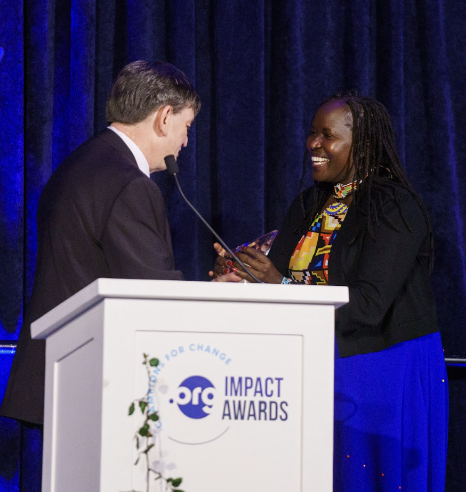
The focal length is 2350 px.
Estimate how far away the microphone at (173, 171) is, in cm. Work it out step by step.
Edges: (166, 155), (254, 281)
True size parallel to the image plane ≈ 42.1 cm
Size in pixels = sqrt((254 - 166)^2 + (281 - 155)^2) = 154 px
Distance = focal length * true size / size in pixels = 2350 * 42.1 / 154 = 642.4 cm
